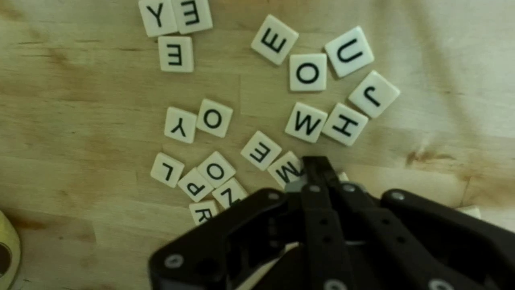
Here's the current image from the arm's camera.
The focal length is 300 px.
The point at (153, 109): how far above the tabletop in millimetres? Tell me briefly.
It's 0 millimetres up.
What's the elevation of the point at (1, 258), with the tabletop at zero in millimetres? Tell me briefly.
Its height is 20 millimetres.
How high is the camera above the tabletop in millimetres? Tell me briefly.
It's 163 millimetres up.
